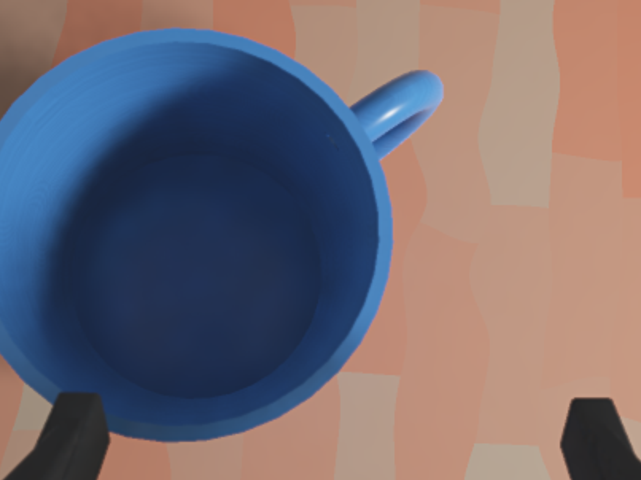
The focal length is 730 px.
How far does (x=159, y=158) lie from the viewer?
23.2 centimetres

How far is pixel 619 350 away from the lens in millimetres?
250

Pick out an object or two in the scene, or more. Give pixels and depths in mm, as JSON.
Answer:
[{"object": "mug", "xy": [186, 229], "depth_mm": 233}]

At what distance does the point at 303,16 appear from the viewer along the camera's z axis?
0.253m

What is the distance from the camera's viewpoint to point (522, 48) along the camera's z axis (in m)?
0.263

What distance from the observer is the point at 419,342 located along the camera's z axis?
0.241 m

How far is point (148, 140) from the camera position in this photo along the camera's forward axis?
0.211m
